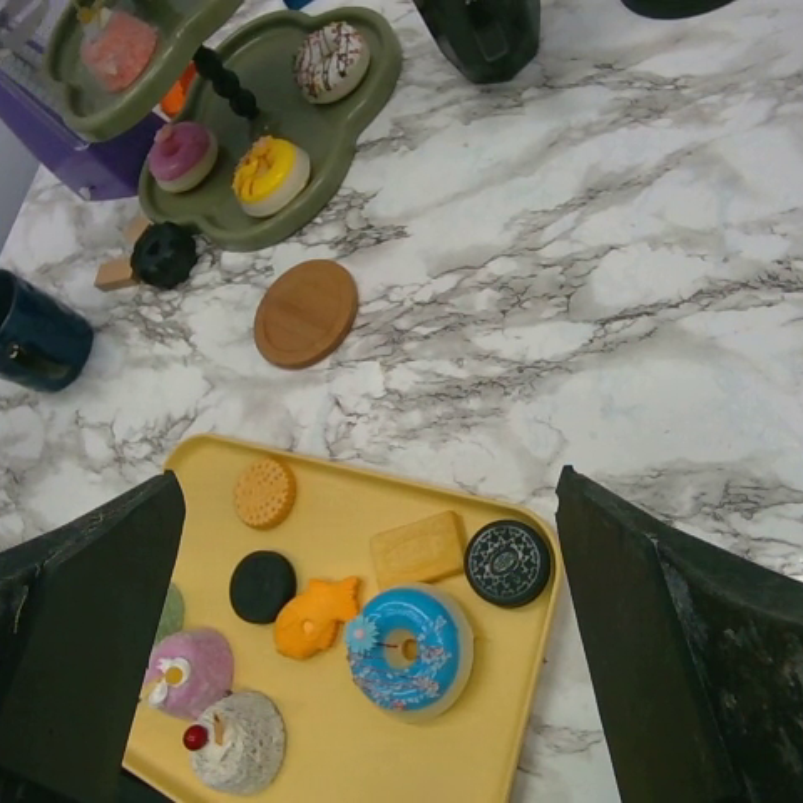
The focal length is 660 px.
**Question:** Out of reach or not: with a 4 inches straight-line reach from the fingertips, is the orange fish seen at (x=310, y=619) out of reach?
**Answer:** yes

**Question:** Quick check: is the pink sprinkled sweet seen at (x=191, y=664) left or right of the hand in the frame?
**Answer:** left

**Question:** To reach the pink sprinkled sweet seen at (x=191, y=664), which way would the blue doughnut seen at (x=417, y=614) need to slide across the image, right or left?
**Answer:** left

